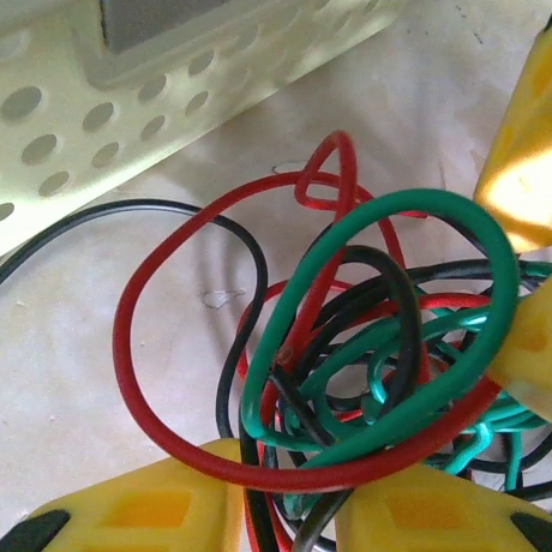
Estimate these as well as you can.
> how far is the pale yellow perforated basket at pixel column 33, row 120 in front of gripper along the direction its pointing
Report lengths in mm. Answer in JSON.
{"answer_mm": 27}
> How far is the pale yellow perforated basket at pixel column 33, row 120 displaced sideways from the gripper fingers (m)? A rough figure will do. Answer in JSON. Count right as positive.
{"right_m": -0.05}
